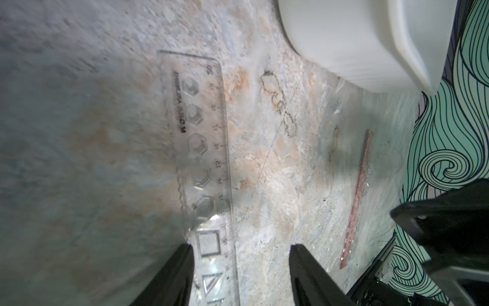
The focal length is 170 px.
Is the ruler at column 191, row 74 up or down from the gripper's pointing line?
up

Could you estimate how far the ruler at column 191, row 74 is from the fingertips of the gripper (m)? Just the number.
0.092

